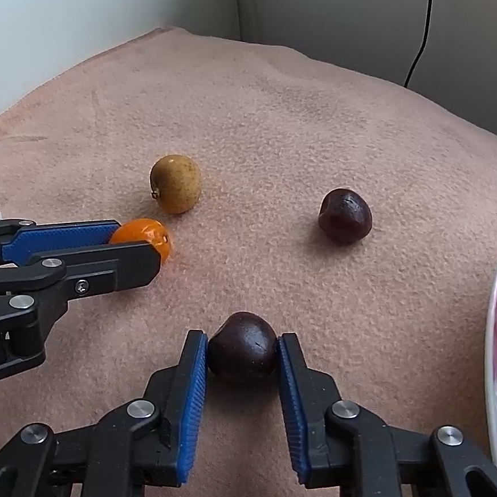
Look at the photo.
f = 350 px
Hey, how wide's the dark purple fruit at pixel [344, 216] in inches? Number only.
1.0

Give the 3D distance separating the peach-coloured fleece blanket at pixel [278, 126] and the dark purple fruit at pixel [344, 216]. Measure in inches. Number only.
3.6

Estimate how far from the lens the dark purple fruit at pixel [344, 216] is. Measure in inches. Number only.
5.7

